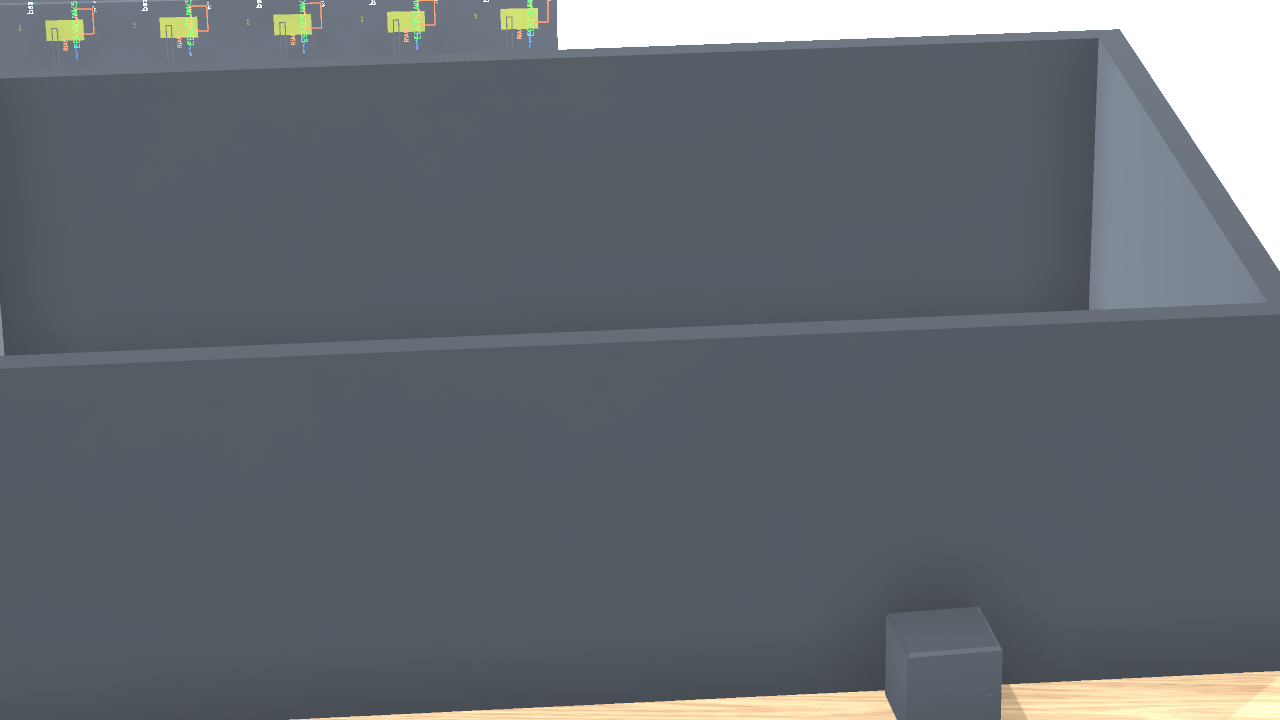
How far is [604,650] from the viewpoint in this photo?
1658mm

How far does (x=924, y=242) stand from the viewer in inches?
79.31

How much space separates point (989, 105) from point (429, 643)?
504 millimetres

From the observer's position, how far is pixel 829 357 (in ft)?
5.295

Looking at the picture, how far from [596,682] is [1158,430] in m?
0.266

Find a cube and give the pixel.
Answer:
(943, 665)

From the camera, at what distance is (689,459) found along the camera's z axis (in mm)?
1627

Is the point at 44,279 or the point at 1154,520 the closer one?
the point at 1154,520

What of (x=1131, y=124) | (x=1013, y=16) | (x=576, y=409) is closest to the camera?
(x=576, y=409)

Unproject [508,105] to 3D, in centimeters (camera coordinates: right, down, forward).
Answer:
(-6.8, -13.1, 196.6)

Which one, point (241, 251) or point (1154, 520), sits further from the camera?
point (241, 251)

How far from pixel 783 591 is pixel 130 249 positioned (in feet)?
1.594

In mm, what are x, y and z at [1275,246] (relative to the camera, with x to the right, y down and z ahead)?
(382, -68, 2302)

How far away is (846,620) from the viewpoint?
5.453ft

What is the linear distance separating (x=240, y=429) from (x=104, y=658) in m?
0.122

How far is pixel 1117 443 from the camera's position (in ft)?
5.383

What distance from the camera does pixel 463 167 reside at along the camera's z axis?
6.486 feet

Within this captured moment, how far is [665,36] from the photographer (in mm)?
2274
